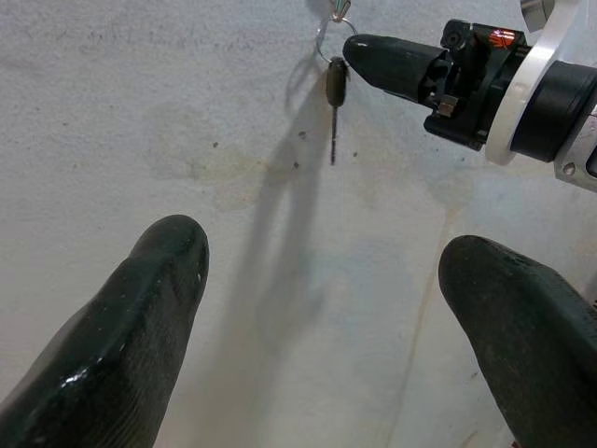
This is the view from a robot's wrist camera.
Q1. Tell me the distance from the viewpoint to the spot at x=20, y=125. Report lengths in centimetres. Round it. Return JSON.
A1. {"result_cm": 24}

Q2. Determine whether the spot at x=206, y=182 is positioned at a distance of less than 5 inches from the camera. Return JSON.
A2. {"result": false}

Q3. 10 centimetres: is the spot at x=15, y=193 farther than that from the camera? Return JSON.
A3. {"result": true}

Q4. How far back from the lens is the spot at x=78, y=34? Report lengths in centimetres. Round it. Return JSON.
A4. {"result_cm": 23}

